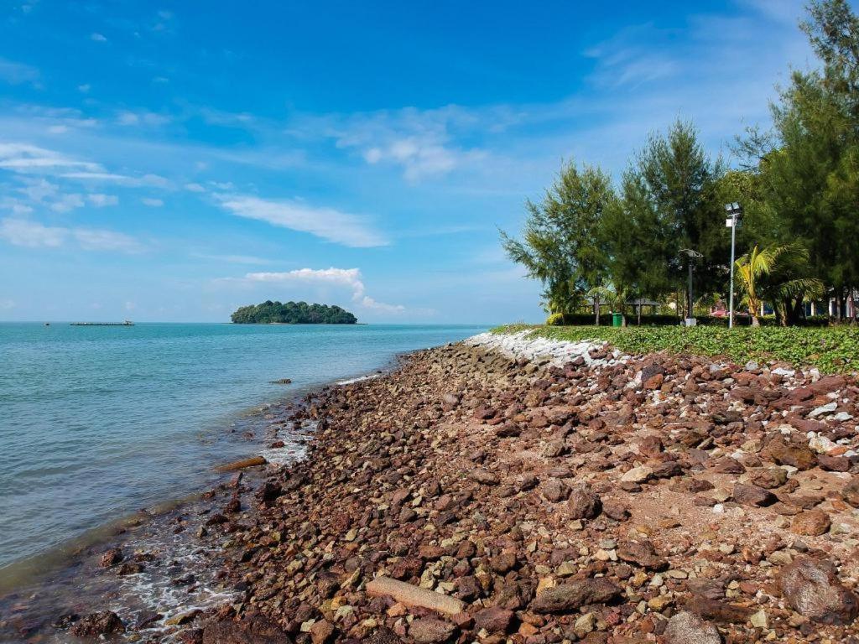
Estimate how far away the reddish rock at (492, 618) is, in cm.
450.4
